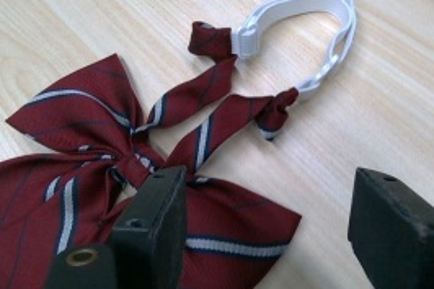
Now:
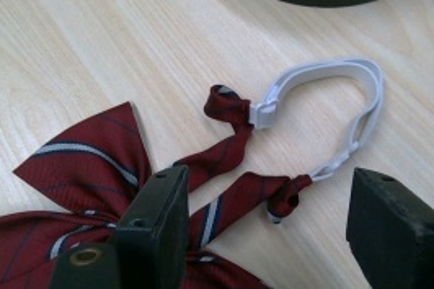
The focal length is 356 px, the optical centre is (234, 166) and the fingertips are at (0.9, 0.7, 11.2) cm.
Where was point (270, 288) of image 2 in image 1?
[270, 202]
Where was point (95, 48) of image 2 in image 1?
[80, 14]
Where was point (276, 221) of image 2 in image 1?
[269, 137]
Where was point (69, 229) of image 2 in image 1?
[64, 169]
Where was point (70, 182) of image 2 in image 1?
[63, 123]
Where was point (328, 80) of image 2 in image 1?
[303, 16]
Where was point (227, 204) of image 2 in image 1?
[217, 127]
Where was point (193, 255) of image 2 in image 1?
[189, 178]
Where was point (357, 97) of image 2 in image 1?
[332, 27]
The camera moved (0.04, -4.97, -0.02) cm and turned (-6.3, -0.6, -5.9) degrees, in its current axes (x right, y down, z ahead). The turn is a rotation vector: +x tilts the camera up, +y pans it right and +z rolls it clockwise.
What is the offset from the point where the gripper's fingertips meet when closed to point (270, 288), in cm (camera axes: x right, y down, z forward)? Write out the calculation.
Match in image 1: (270, 202)
Lens distortion: small
With the camera's turn undone = (270, 202) rotated by (6.3, 0.6, 5.9) degrees = (272, 166)
Disparity in y = 166 − 288 = -122 px
Pixels from centre = 166 − 166 = 0 px
Depth = (focal length × move down − pixels from centre × move ahead) / disparity = (356 × (-4.97) − 0 × (-0.02)) / (-122) = (-1769.32 − 0) / (-122) = -1769.32 / (-122) = 14.5 cm
Right of the camera = (x − centre x) × depth / focal length = (270 − 234) × 14.5 / 356 = 1.5 cm
Down from the camera = (y − centre y) × depth / focal length = (288 − 166) × 14.5 / 356 = 5.0 cm
From the fingertips = (right, down, depth) − fingertips = (1.5, 5.0, 14.5) − (0.9, 0.7, 11.2) = (0.6, 4.3, 3.3) cm
Between the fingers? no
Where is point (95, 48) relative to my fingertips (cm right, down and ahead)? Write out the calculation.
Match in image 1: (80, 14)
Lens distortion: small
With the camera's turn undone = (80, 14) rotated by (6.3, 0.6, 5.9) degrees = (95, -50)
Disparity in y = -50 − 48 = -98 px
Pixels from centre = -50 − 166 = -216 px
Depth = (focal length × move down − pixels from centre × move ahead) / disparity = (356 × (-4.97) − (-216) × (-0.02)) / (-98) = (-1769.32 − 4.32) / (-98) = -1773.64 / (-98) = 18.1 cm
Right of the camera = (x − centre x) × depth / focal length = (95 − 234) × 18.1 / 356 = -7.1 cm
Down from the camera = (y − centre y) × depth / focal length = (48 − 166) × 18.1 / 356 = -6.0 cm
From the fingertips = (right, down, depth) − fingertips = (-7.1, -6.0, 18.1) − (0.9, 0.7, 11.2) = (-8.0, -6.7, 6.9) cm
Between the fingers? no
